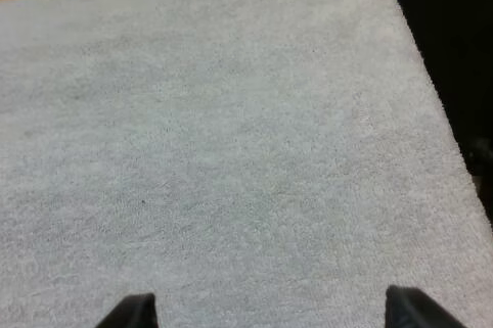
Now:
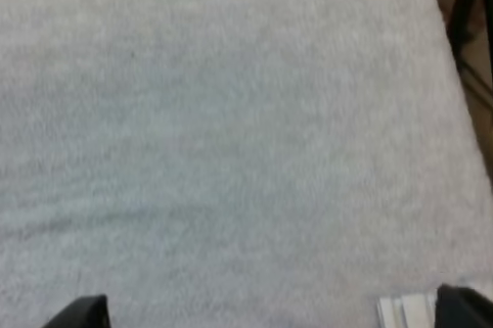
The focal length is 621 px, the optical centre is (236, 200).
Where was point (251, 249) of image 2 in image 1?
out of view
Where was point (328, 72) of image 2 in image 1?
[351, 225]
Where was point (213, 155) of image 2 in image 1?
[218, 307]
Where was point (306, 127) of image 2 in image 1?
[326, 281]
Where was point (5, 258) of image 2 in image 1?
out of view
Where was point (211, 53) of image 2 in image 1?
[225, 203]
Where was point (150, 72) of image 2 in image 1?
[159, 218]
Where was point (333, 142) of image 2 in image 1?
[357, 299]
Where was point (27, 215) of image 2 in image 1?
out of view
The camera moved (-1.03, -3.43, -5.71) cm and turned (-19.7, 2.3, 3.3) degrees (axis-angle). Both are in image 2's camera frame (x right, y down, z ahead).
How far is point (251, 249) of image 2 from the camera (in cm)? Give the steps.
In image 1: out of view, so can't triangulate
Depth ≈ 41.2 cm
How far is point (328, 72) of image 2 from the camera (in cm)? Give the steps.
In image 1: (351, 225)
Lens distortion: small
Corrected for the turn = (351, 225) rotated by (19.7, -2.3, -3.3) degrees = (325, 0)
Parallax in y = 0 − 72 = -72 px
Pixels from centre = 0 − 200 = -200 px
Depth = (focal length × move down − pixels from centre × move ahead) ÷ parallax = (621 × (-3.43) − (-200) × (-5.71)) ÷ (-72) = (-2130.03 − 1142) ÷ (-72) = -3272.03 ÷ (-72) = 45.4 cm
